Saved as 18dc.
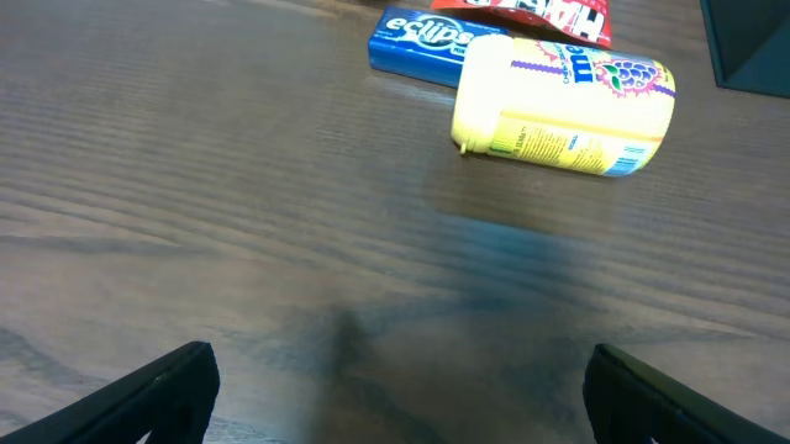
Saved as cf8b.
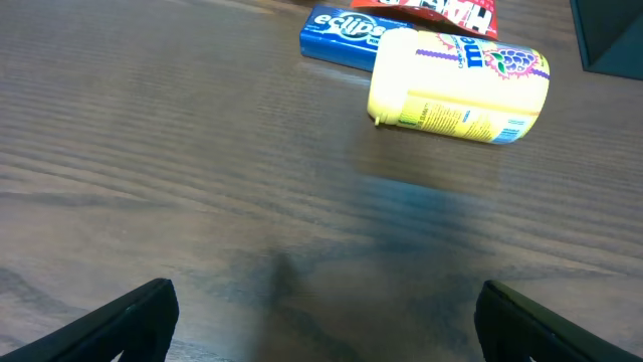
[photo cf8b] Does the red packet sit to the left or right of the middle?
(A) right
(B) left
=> A
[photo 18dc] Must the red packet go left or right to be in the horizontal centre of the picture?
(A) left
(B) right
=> A
